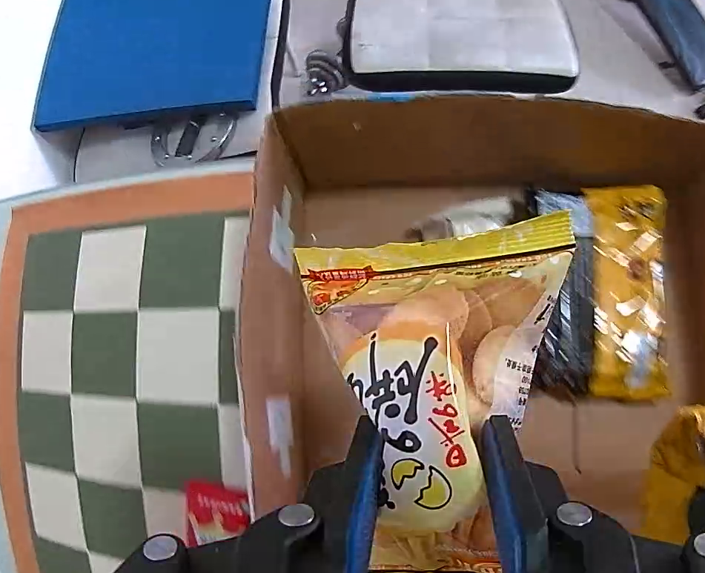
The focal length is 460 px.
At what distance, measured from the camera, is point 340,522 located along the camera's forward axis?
0.264 feet

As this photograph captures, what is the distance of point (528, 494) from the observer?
0.272 ft

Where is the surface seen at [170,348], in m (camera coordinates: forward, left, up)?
(0.353, 0.151, -0.048)

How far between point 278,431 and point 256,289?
0.284ft

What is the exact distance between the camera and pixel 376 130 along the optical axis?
11.00 inches

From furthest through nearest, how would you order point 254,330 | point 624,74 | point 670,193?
point 624,74, point 670,193, point 254,330

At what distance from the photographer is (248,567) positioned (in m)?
0.065

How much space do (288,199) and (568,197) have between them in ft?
0.659

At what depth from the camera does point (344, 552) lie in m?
0.073

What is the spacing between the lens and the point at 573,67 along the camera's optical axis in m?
0.713

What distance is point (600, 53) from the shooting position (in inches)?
50.67

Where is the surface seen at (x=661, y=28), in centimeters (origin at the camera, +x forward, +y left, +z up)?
(108.9, -97.7, 89.4)

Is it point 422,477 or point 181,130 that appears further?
point 181,130

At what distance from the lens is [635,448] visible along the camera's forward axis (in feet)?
0.936

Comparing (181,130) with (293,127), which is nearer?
(293,127)

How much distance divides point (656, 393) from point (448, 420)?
258 mm

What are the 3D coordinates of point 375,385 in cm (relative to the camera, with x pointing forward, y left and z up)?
(12.8, -0.6, -2.8)

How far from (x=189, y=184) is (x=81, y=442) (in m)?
0.250

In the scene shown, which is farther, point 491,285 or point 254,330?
point 254,330

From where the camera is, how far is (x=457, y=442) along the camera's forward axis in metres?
0.112

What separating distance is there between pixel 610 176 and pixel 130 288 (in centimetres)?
40.8

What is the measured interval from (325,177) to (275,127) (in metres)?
0.076

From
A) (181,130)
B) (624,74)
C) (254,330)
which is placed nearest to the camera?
(254,330)
